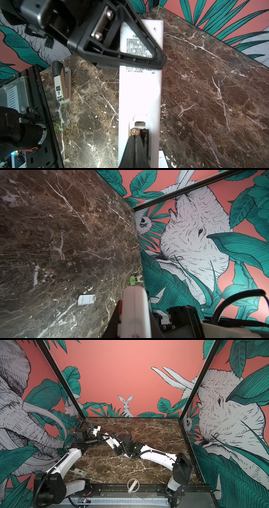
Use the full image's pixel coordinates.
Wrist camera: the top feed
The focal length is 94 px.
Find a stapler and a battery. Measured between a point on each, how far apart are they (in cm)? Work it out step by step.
Stapler: at (62, 86), depth ≈ 33.4 cm
Battery: at (135, 131), depth ≈ 9.8 cm
Gap in the image plane ≈ 25.6 cm
Depth gap = 33.4 − 9.8 = 23.6 cm
Distance = √(gap in the image plane² + depth gap²) = √(25.6² + 23.6²) = 34.8 cm
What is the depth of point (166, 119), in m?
0.292
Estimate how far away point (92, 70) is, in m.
0.396
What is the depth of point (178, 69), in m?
0.363
